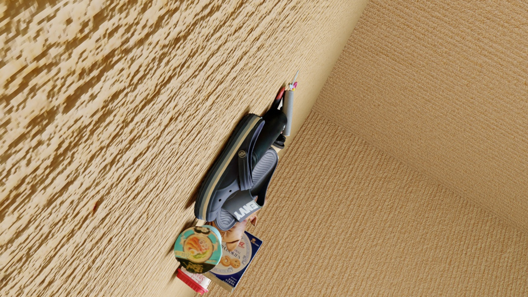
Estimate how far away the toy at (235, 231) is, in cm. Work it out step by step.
Opposite edges: (206, 223), (256, 213)
Physical size parallel to the image plane ≈ 15.5 cm
Size in pixels = √((256 - 206)² + (223 - 213)²) = 51 px
Focal length ≈ 380 px
Depth = focal length · physical size / size in pixels = 380 · 15.5 / 51 = 115.5 cm
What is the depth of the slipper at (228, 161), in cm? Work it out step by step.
Opposite edges: (263, 119), (200, 219)
Physical size parallel to the image plane ≈ 25.3 cm
Size in pixels = √((263 - 200)² + (219 - 119)²) = 118 px
Depth = focal length · physical size / size in pixels = 380 · 25.3 / 118 = 81.5 cm
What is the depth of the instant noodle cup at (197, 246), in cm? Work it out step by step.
Opposite edges: (197, 225), (197, 273)
Physical size parallel to the image plane ≈ 11.7 cm
Size in pixels = 273 - 225 = 48 px
Depth = focal length · physical size / size in pixels = 380 · 11.7 / 48 = 92.6 cm
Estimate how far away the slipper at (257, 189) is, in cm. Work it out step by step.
Opposite edges: (278, 157), (220, 229)
Physical size parallel to the image plane ≈ 25.3 cm
Size in pixels = √((278 - 220)² + (229 - 157)²) = 92 px
Depth = focal length · physical size / size in pixels = 380 · 25.3 / 92 = 104.5 cm
